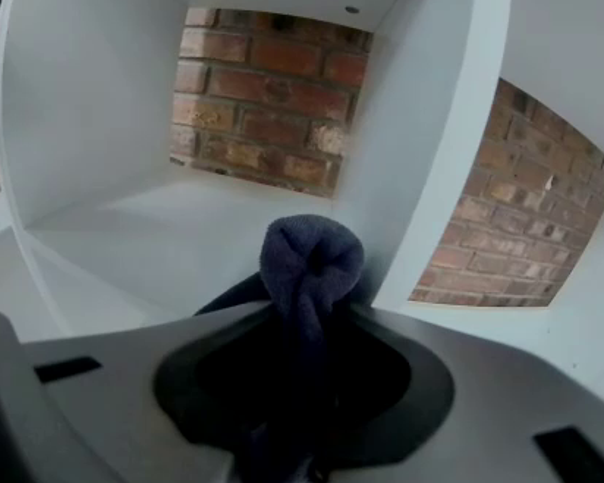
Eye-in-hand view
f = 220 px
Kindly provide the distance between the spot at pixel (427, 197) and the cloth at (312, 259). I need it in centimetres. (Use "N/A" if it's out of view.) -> approx. 5.5cm
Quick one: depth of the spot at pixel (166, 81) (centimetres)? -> approx. 21.7cm
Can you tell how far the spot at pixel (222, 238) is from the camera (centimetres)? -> approx. 19.4cm
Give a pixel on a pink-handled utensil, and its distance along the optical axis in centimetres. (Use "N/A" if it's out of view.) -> N/A
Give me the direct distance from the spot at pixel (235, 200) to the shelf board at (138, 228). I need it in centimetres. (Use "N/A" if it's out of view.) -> approx. 11.1cm
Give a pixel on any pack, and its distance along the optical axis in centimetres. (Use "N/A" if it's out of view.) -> N/A
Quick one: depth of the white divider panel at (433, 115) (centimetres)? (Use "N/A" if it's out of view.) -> approx. 6.3cm
